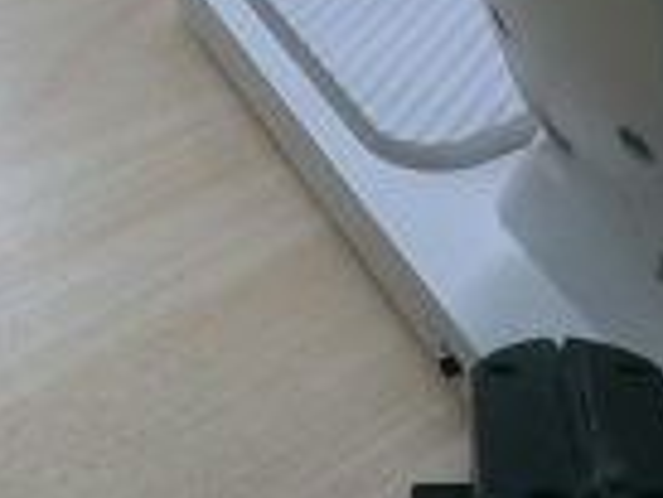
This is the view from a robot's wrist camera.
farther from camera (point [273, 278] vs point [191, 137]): point [191, 137]
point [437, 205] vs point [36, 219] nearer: point [437, 205]
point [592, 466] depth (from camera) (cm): 8.0
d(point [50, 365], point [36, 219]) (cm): 3.2
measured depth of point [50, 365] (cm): 16.0
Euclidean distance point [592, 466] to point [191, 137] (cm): 12.7
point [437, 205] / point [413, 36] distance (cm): 3.4
